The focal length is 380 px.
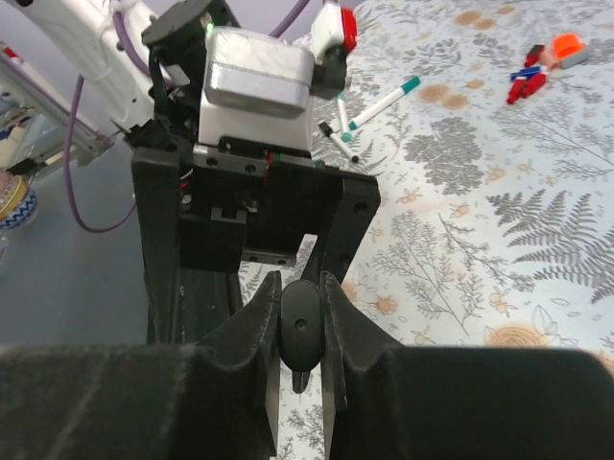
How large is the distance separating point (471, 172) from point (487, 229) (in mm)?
79

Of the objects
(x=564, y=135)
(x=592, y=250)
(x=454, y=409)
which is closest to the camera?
(x=454, y=409)

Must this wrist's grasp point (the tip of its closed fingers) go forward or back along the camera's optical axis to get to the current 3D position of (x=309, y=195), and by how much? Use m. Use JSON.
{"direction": "forward", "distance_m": 0.057}

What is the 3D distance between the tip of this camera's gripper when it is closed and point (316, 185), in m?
0.069

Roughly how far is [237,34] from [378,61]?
21.40 inches

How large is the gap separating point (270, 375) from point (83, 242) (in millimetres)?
708

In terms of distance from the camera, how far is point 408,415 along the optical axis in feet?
0.107

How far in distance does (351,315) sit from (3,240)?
0.973 meters

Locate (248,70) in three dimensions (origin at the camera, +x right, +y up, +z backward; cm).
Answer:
(-2.3, 6.3, -14.5)

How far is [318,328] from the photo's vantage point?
109 millimetres

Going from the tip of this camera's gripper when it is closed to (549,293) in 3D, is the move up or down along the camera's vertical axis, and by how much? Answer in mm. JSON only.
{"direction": "down", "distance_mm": 32}

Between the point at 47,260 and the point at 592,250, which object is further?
the point at 47,260

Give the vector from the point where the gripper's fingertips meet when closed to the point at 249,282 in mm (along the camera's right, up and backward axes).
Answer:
(-69, -39, -310)

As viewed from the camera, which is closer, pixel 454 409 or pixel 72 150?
pixel 454 409

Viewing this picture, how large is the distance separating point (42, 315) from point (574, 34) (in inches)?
33.49

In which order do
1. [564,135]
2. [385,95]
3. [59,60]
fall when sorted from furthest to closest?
[59,60] → [385,95] → [564,135]

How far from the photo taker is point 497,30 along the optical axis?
0.548 meters

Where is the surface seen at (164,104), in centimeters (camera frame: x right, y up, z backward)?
(-11.2, 10.2, -29.4)

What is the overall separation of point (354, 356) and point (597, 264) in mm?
343

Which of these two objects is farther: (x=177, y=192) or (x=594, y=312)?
(x=594, y=312)

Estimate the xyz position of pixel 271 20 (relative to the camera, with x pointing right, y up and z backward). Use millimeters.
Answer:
(-76, 448, -783)

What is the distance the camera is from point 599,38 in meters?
0.462

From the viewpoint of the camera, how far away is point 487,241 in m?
0.369

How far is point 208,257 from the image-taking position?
238 mm

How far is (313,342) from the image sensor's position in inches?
4.23

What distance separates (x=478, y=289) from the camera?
34.6 centimetres

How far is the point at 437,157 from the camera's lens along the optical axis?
0.455 m
